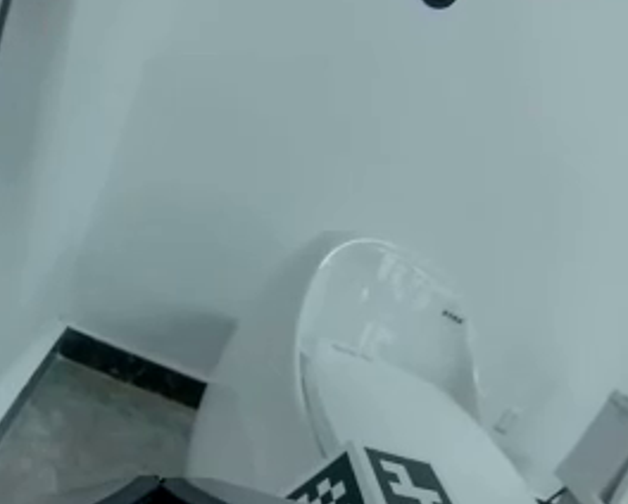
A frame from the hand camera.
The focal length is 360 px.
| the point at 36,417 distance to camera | 55 centimeters |
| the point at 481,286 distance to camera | 115 centimeters |
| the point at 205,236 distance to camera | 85 centimeters |
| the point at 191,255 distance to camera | 85 centimeters |
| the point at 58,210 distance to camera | 50 centimeters |
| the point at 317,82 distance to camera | 86 centimeters |
